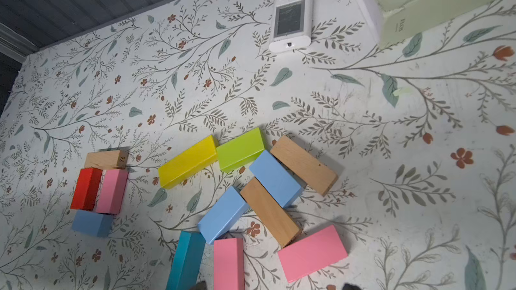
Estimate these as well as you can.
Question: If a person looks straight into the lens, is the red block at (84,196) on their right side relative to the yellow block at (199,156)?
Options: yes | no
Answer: yes

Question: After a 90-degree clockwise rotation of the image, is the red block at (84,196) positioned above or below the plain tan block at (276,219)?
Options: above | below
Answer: above

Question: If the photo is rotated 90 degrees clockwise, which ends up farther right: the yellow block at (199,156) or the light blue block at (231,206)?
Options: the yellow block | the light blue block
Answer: the yellow block

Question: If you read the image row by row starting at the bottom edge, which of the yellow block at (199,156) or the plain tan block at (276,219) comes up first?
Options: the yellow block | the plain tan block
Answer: the plain tan block

